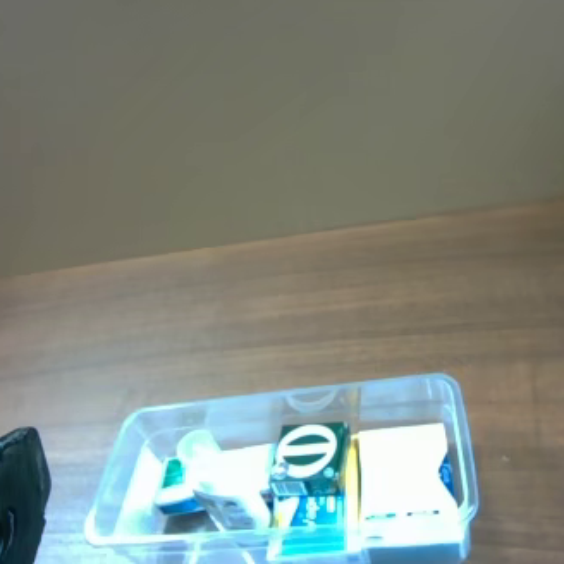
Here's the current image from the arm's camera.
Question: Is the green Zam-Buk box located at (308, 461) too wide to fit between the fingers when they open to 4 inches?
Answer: nope

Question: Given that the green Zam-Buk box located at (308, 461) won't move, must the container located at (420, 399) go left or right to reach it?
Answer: left

